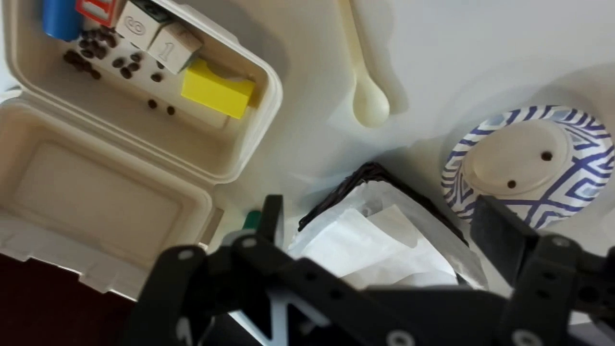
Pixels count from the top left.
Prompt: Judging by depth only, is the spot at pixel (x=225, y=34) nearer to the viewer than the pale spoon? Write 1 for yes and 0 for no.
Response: 1

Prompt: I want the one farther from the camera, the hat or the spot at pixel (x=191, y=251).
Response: I can't tell, because I don't see any hat.

